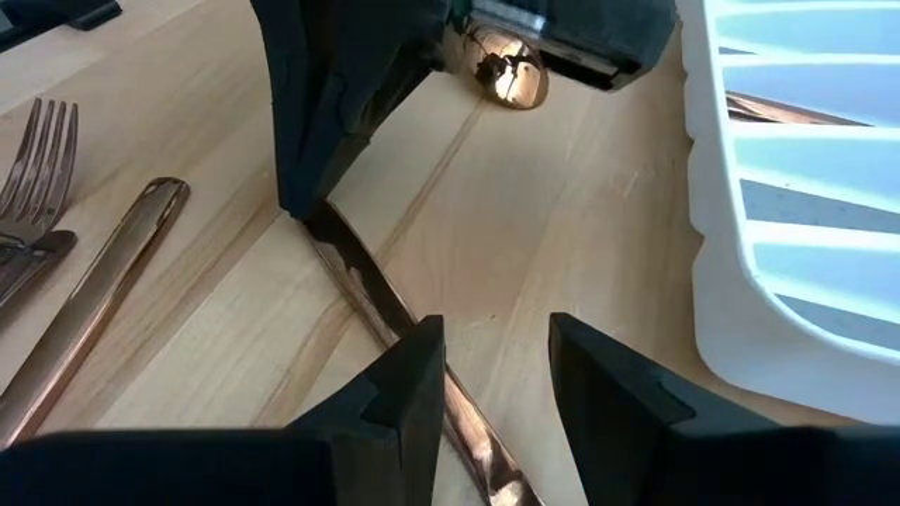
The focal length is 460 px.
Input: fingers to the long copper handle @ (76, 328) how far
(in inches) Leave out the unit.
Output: 5.0
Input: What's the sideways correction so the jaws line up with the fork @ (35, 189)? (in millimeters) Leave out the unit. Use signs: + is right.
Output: -165
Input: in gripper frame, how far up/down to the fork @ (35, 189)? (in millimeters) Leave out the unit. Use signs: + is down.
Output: -20
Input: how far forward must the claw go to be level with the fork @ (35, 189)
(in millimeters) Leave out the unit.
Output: 69
